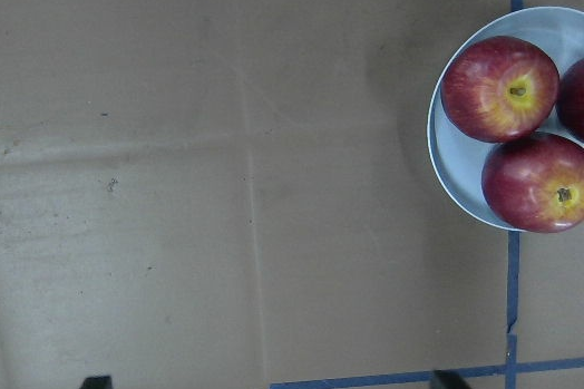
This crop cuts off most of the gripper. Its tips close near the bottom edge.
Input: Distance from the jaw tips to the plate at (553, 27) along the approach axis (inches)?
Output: ~11.1 in
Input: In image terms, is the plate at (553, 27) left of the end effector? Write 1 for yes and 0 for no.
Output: 0
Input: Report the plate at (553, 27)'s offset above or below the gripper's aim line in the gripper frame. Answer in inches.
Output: 6.6 in up
